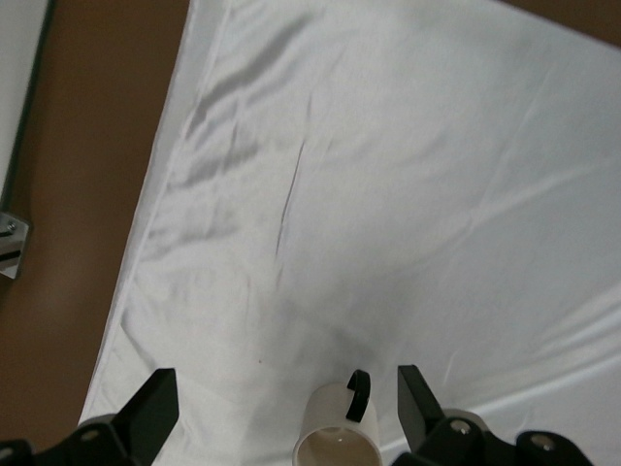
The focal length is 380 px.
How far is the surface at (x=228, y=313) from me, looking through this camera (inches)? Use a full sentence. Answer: The picture puts the surface at (x=228, y=313) at a depth of 18.3 inches.
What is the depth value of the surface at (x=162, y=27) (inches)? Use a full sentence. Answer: The surface at (x=162, y=27) lies at roughly 16.1 inches from the camera.
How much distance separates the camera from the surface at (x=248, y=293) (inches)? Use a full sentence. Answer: From the lens, the surface at (x=248, y=293) is about 17.9 inches away.
